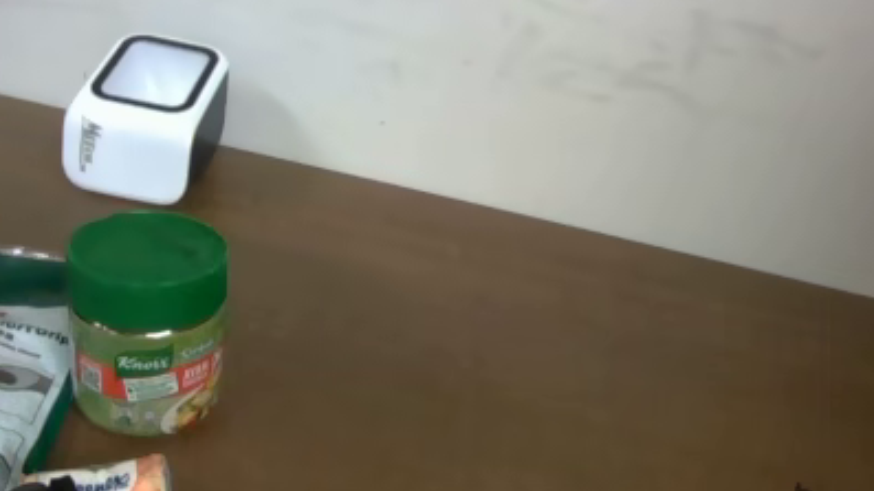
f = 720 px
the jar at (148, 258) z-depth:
30.2 cm.
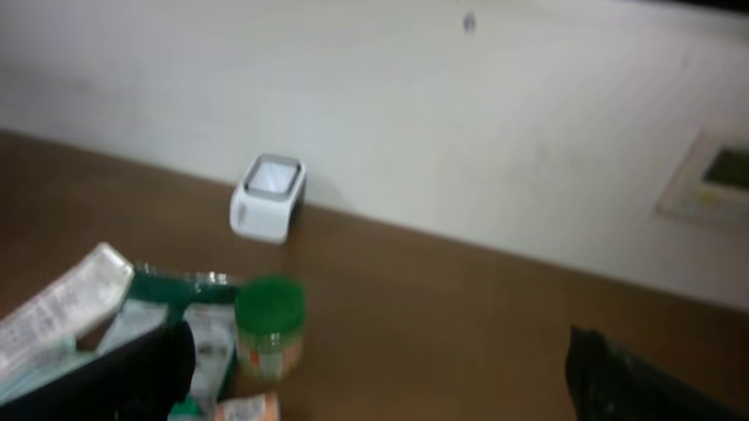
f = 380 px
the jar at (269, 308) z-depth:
35.6 cm.
